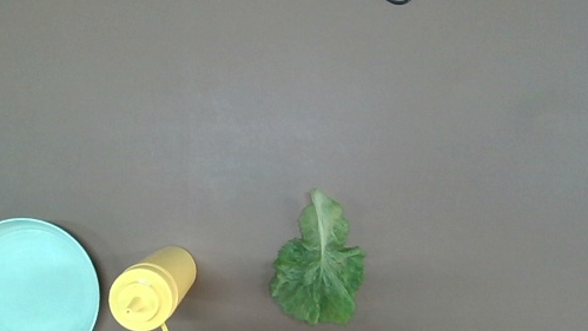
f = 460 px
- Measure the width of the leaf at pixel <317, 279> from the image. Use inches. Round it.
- Around 4 in.
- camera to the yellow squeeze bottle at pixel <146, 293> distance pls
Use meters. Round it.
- Around 0.43 m.
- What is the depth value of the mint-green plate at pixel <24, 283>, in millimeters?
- Around 595 mm.
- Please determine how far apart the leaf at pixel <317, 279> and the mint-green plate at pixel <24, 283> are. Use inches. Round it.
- Around 15 in.
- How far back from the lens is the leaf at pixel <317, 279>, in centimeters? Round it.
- Around 58 cm.
